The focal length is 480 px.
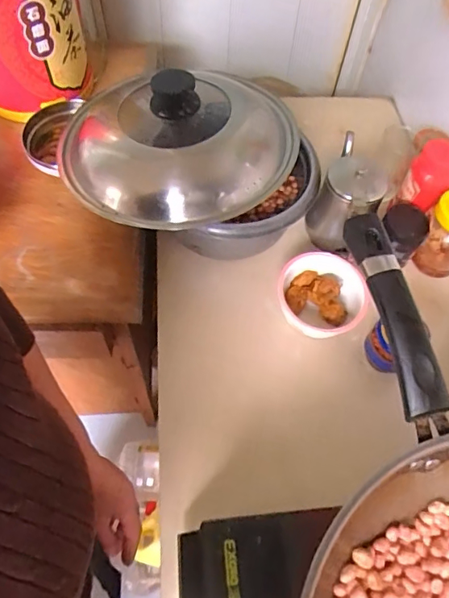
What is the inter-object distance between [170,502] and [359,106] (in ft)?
2.686

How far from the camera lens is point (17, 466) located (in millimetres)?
257

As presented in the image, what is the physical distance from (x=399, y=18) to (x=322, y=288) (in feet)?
2.073

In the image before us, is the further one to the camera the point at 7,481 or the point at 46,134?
the point at 46,134

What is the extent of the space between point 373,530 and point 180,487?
0.271 meters

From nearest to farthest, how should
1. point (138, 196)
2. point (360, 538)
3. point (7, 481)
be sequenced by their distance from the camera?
point (7, 481), point (360, 538), point (138, 196)

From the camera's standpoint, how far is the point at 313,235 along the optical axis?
0.769m

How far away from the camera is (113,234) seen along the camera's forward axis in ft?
2.450

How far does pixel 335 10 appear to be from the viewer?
3.448 ft

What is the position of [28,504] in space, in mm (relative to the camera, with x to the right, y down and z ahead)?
(-100, 104, 256)

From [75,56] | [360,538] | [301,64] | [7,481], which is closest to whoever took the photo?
[7,481]

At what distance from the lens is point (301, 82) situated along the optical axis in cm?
125.5

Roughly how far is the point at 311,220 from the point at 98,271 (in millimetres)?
346

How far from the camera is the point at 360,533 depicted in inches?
15.47

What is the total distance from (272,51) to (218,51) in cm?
17.5

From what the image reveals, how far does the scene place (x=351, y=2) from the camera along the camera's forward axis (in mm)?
1019

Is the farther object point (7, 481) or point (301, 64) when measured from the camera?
point (301, 64)

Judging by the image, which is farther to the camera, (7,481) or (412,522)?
(412,522)

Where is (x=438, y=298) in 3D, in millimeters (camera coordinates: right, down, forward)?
(340, -3, 764)

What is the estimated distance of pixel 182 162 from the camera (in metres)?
0.684

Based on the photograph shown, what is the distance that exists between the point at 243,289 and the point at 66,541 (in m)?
0.500

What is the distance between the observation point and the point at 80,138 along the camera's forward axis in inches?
30.19

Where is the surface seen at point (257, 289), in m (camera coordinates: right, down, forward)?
(0.051, -0.017, 0.736)
